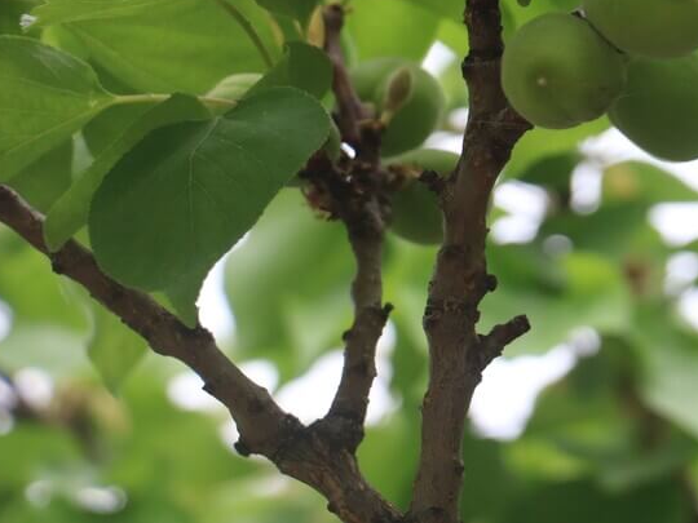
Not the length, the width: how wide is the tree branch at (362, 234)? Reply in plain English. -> The tree branch at (362, 234) is approximately 0.8 cm in width.
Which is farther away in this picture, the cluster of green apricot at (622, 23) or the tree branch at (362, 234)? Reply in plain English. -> In this photo, of the cluster of green apricot at (622, 23) and the tree branch at (362, 234), the more distant one is the tree branch.
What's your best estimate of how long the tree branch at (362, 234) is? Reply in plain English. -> Measured along its longest side, the tree branch at (362, 234) is about 12.1 cm.
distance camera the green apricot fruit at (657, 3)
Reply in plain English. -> The range from the camera to the green apricot fruit at (657, 3) is 52.3 cm.
